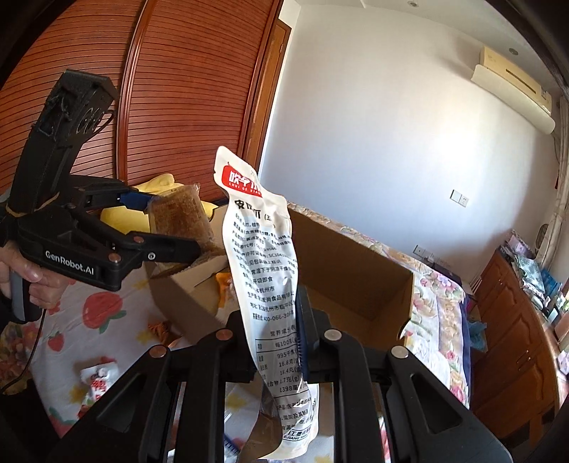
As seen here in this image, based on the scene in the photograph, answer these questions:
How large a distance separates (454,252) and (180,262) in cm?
192.5

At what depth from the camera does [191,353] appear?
0.221 ft

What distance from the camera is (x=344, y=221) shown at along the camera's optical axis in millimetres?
1847

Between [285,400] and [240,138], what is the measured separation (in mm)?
1132

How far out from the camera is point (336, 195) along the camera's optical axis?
1.802 m

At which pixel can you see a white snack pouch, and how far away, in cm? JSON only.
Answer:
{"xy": [263, 256], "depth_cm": 9.3}

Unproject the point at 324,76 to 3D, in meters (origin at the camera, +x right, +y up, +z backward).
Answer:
(0.374, 1.346, -1.437)

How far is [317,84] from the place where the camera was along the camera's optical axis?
4.916 ft

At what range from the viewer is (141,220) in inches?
21.57

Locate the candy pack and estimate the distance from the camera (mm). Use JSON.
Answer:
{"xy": [181, 217], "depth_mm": 157}

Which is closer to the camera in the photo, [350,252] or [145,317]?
[145,317]

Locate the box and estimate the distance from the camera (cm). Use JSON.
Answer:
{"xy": [355, 270], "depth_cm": 30.6}

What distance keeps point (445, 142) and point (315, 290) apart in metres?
1.598

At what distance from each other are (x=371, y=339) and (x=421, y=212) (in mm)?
1568

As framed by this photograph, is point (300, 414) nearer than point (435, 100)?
Yes

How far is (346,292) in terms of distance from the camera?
0.325 metres

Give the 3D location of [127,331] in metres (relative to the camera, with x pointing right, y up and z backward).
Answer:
(-0.192, -0.117, -0.207)

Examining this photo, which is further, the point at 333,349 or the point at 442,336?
the point at 442,336

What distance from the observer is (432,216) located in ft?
4.566

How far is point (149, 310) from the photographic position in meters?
0.245

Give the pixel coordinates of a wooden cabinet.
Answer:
[515,338]

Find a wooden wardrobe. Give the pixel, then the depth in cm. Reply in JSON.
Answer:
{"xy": [177, 89], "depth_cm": 59.9}
